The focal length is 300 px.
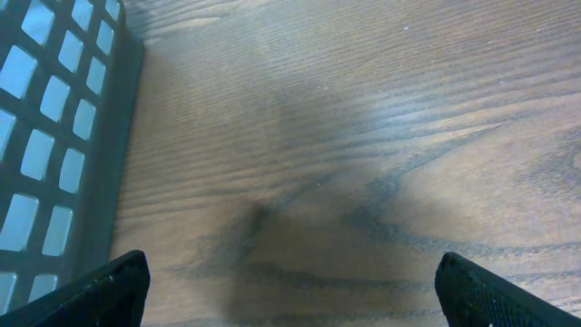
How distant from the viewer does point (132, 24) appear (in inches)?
11.79

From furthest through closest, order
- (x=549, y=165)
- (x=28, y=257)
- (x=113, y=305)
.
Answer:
(x=549, y=165)
(x=28, y=257)
(x=113, y=305)

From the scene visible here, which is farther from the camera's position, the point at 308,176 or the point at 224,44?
the point at 224,44

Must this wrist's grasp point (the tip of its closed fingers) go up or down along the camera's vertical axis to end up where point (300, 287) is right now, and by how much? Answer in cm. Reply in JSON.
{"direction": "down", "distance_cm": 3.9}

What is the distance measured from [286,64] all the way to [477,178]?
157 mm

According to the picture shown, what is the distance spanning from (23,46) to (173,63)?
0.121m

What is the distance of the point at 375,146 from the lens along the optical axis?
0.640ft

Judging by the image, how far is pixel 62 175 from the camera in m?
0.175

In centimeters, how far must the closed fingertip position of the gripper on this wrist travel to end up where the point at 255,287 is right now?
9.5

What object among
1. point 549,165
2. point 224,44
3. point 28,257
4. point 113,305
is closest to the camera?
point 113,305

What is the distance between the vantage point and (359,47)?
22.7 cm

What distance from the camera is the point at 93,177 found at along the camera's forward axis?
197mm

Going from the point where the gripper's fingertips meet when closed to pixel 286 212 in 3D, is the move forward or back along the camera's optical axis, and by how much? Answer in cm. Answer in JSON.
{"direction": "forward", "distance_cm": 9.6}

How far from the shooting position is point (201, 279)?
187 mm

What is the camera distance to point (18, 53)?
0.508ft

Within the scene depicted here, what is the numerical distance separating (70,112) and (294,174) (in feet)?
0.470

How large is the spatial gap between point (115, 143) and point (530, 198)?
28.0cm

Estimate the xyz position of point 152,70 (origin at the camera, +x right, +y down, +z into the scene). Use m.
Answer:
(-0.127, -0.085, 0.267)

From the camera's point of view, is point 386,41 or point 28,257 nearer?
point 28,257

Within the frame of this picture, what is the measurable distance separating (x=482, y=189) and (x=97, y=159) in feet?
0.817

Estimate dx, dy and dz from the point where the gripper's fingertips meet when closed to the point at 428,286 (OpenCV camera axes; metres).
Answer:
(0.075, 0.033, 0.064)

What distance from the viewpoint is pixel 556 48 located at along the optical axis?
192mm

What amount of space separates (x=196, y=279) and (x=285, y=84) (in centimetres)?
15.2

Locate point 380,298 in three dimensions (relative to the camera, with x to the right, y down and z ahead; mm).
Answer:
(49, 74, 162)

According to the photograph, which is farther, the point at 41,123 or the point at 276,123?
the point at 276,123

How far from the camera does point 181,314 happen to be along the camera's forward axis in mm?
182

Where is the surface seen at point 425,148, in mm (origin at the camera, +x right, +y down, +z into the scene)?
(85, -10, 187)
